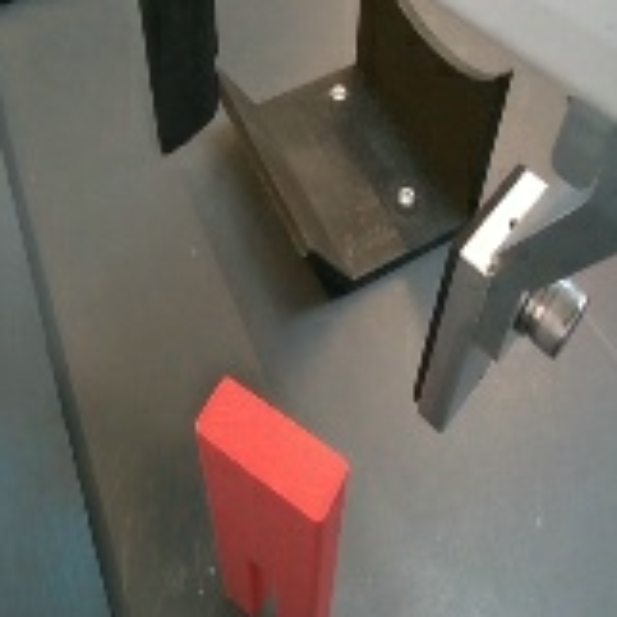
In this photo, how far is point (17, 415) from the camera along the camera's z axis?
0.792 ft

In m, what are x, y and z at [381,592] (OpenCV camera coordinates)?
(0.029, 0.086, 0.238)

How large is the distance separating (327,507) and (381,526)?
0.111 m

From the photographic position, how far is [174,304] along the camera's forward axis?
306 mm

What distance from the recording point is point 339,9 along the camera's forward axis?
435 mm

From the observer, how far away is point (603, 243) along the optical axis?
95mm

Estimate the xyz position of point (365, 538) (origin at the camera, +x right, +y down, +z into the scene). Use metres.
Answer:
(0.024, 0.073, 0.249)

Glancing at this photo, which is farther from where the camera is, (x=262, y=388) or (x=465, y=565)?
(x=262, y=388)

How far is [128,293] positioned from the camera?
1.013 ft

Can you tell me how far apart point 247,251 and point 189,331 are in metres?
0.049

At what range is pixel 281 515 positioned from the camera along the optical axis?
0.155 m

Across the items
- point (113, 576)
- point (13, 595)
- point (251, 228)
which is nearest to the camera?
point (13, 595)

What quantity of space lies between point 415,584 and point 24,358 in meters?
0.186

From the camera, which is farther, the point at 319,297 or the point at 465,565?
the point at 319,297

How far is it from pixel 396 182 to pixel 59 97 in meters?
0.221

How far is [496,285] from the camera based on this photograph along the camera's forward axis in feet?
0.365

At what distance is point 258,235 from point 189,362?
0.233 feet

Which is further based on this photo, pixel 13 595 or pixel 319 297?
pixel 319 297

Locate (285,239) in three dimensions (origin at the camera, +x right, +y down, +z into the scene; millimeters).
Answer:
(-13, -28, 329)

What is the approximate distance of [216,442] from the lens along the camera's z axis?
15.6cm

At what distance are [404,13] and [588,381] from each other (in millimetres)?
171

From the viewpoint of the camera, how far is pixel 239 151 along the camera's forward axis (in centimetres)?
36.2

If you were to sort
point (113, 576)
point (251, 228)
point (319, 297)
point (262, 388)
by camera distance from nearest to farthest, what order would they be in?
point (113, 576) → point (262, 388) → point (319, 297) → point (251, 228)
